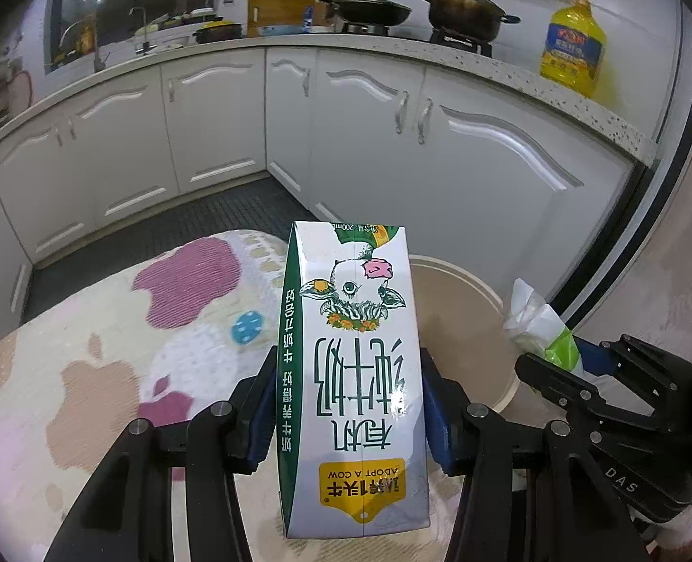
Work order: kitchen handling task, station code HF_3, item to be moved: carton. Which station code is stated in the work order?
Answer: HF_3
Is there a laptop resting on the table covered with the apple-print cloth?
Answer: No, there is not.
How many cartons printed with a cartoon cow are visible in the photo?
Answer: There is one such carton.
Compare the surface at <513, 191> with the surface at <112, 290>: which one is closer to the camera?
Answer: surface at <112, 290>
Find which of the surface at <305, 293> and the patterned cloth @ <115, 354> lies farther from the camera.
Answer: patterned cloth @ <115, 354>
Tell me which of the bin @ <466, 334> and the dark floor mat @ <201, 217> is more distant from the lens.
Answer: dark floor mat
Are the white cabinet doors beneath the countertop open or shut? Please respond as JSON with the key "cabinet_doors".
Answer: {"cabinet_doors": "shut"}
